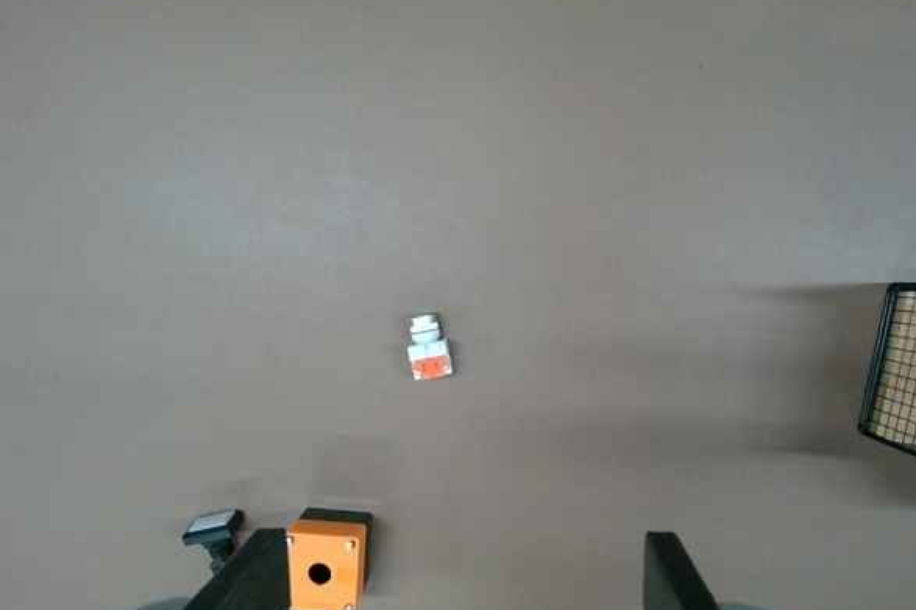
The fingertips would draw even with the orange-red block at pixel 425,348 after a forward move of 422 mm.
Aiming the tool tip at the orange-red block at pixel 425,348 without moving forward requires 67 mm to the left and 14 mm up.
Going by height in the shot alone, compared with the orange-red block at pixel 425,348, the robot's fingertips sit lower.
